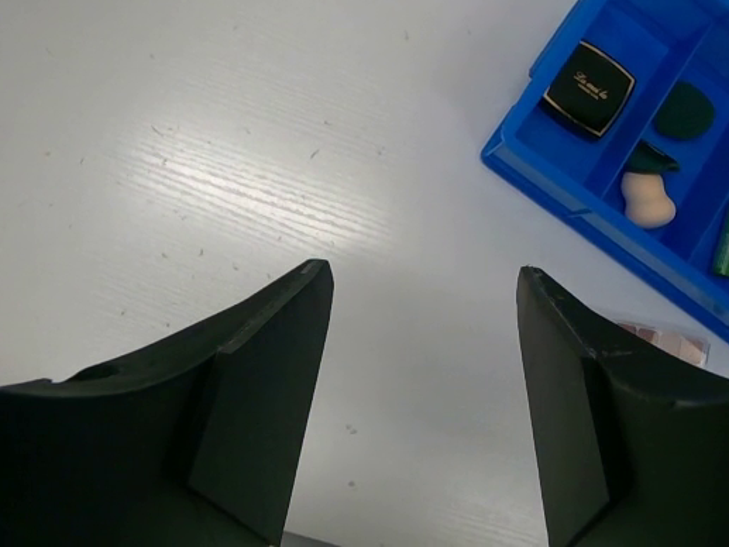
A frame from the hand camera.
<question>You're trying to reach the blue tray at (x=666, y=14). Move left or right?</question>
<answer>Right</answer>
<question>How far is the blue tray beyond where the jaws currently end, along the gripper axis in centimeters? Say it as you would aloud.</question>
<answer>Thirty-three centimetres</answer>
